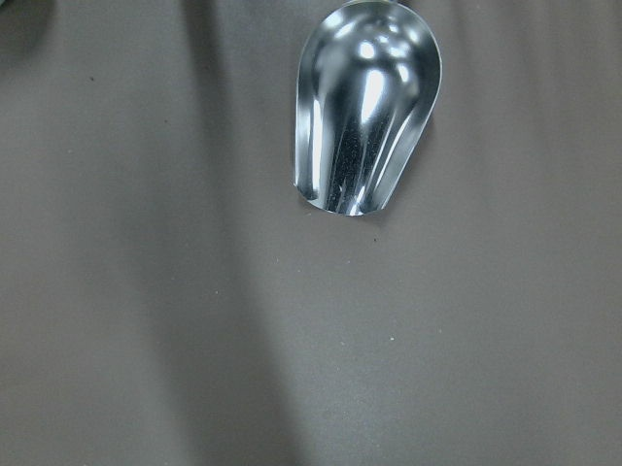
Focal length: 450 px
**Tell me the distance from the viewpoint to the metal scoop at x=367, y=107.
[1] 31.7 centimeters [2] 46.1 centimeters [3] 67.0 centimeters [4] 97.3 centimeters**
[1]

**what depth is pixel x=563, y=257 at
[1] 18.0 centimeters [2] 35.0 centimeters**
[2]

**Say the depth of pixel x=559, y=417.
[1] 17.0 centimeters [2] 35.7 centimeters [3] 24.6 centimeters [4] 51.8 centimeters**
[2]

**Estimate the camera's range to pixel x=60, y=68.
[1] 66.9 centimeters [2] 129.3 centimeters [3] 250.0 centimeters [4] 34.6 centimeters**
[4]

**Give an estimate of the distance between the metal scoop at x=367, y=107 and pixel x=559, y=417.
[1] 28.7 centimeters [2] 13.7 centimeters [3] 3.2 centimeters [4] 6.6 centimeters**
[1]

